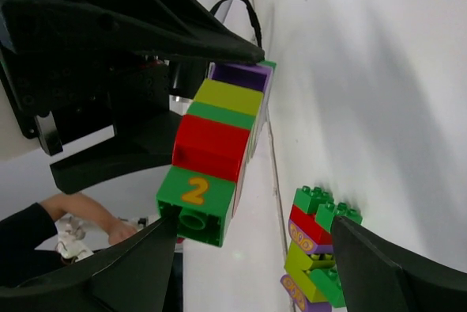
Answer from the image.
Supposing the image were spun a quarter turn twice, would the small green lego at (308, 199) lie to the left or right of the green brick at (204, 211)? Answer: left
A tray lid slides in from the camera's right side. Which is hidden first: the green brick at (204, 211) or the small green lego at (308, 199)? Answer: the small green lego
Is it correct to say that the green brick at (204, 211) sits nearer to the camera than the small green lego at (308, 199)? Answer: yes
